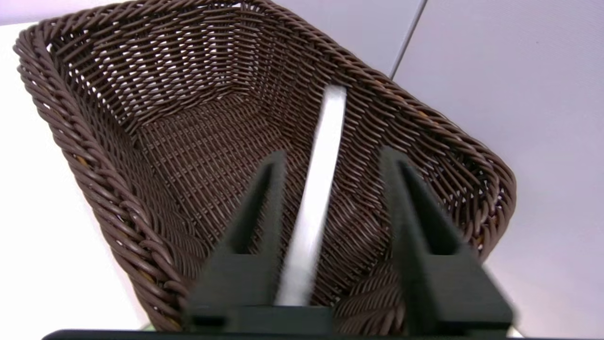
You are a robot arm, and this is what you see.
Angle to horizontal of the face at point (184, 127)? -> approx. 5°
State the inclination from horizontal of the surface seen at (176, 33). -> approx. 79°
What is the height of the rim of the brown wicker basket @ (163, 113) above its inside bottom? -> approx. 94 millimetres
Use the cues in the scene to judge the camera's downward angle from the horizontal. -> approx. 49°
